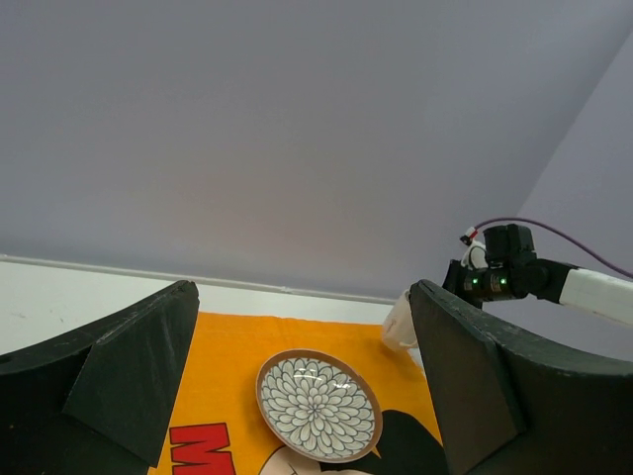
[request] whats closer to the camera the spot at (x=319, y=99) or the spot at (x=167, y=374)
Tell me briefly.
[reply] The spot at (x=167, y=374), I think.
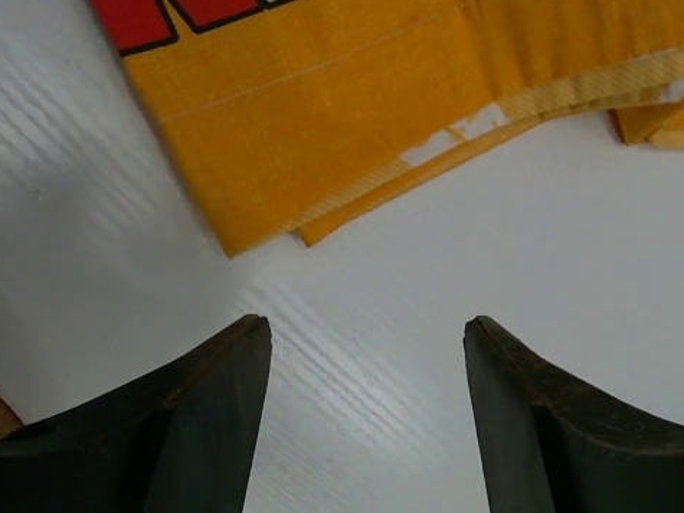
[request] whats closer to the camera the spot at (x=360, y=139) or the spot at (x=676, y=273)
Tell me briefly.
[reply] The spot at (x=360, y=139), I think.
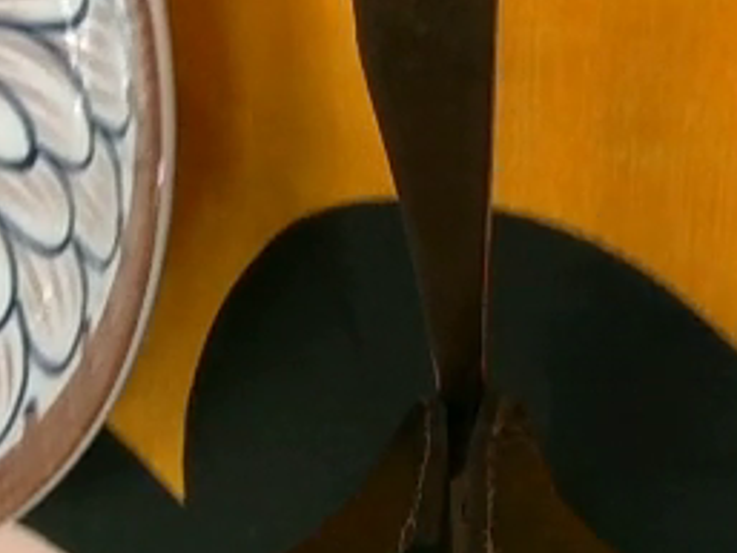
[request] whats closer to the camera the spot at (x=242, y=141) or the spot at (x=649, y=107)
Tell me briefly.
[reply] The spot at (x=649, y=107), I think.
